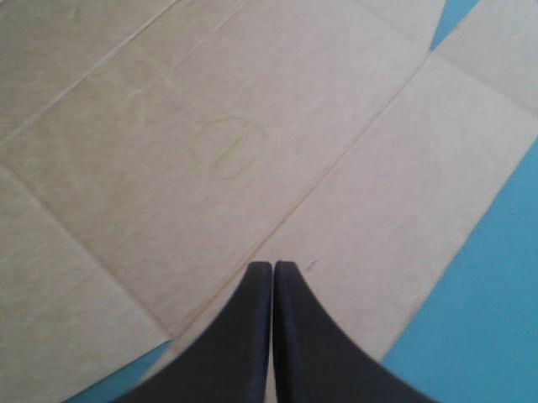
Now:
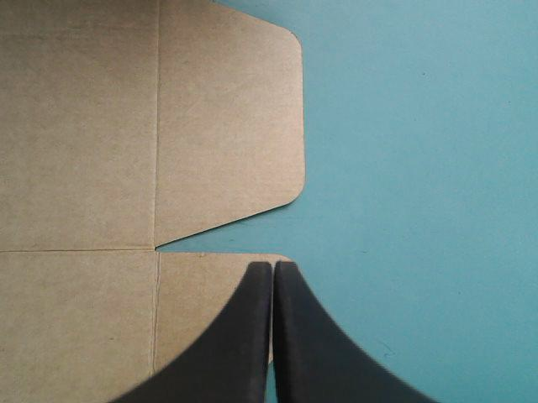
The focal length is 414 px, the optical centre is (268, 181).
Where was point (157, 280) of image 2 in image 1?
hidden
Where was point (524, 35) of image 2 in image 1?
out of view
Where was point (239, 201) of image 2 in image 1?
hidden
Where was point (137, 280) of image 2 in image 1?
hidden
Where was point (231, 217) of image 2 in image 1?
hidden
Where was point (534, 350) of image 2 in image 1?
out of view
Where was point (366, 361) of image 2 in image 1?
on the gripper
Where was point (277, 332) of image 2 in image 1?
on the gripper
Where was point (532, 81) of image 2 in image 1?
out of view
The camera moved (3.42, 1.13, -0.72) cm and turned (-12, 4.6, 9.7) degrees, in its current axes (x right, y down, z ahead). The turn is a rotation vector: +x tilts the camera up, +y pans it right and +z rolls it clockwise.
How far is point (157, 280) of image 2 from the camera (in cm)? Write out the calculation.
Match in image 1: hidden, so can't triangulate
Depth ≈ 25.8 cm
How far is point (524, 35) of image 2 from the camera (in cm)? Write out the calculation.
Match in image 1: out of view, so can't triangulate
Depth ≈ 33.7 cm
